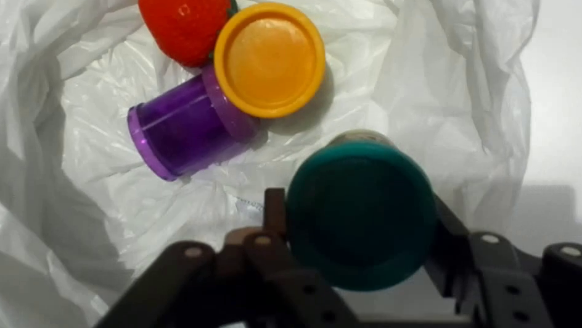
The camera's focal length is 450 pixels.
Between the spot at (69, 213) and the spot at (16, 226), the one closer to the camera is the spot at (16, 226).
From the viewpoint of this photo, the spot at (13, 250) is 0.198 m away.
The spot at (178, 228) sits 0.277 m from the camera.
